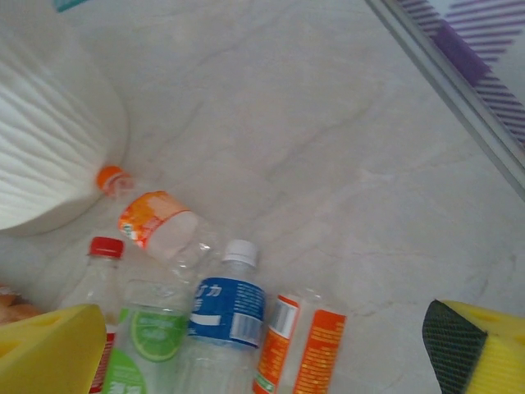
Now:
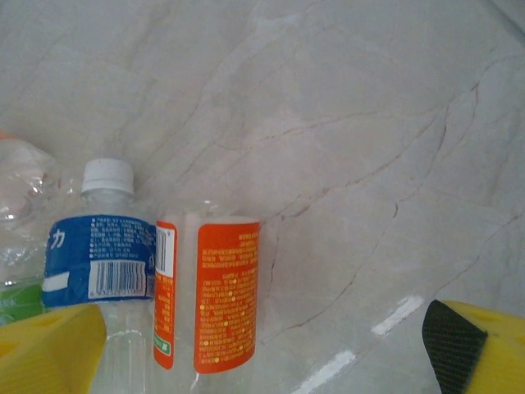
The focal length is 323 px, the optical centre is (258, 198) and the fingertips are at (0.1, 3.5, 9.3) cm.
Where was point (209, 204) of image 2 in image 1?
[313, 293]
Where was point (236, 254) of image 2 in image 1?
[332, 334]
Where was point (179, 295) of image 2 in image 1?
[290, 353]
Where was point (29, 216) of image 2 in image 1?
[191, 268]
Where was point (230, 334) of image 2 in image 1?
[316, 391]
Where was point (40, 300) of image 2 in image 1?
[190, 328]
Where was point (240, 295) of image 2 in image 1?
[328, 365]
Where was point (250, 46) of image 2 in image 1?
[355, 187]
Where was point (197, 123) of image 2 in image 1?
[307, 230]
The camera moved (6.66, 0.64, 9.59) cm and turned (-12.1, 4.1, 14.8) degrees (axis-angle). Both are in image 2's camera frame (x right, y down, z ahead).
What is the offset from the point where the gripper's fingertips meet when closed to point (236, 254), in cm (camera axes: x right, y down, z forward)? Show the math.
Same point in image 1: (332, 334)
Lens distortion: small
Corrected for the turn = (332, 334) rotated by (12.1, -4.1, -14.8) degrees = (326, 240)
Disparity in x = 326 - 236 = 90 px
Pixels from centre = 326 - 258 = 68 px
Depth = (focal length * move right - pixels from centre * move ahead) / disparity = (323 * 6.66 - 68 * 9.59) / 90 = (2151.18 - 652.12) / 90 = 1499.06 / 90 = 16.7 cm
Right of the camera = (x - centre x) * depth / focal length = (236 - 258) * 16.7 / 323 = -1.1 cm
Down from the camera = (y - centre y) * depth / focal length = (254 - 198) * 16.7 / 323 = 2.9 cm
From the fingertips = (right, down, depth) - fingertips = (-1.1, 2.9, 16.7) - (0.1, 3.5, 9.3) = (-1.2, -0.6, 7.4) cm
Between the fingers? no
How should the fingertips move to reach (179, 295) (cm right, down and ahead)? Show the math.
Same point in image 1: (290, 353)
Lens distortion: small
Corrected for the turn = (290, 353) rotated by (12.1, -4.1, -14.8) degrees = (293, 266)
Disparity in x = 293 - 179 = 114 px
Pixels from centre = 293 - 258 = 35 px
Depth = (focal length * move right - pixels from centre * move ahead) / disparity = (323 * 6.66 - 35 * 9.59) / 114 = (2151.18 - 335.65) / 114 = 1815.53 / 114 = 15.9 cm
Right of the camera = (x - centre x) * depth / focal length = (179 - 258) * 15.9 / 323 = -3.9 cm
Down from the camera = (y - centre y) * depth / focal length = (295 - 198) * 15.9 / 323 = 4.8 cm
From the fingertips = (right, down, depth) - fingertips = (-3.9, 4.8, 15.9) - (0.1, 3.5, 9.3) = (-4.0, 1.3, 6.6) cm
Between the fingers? no
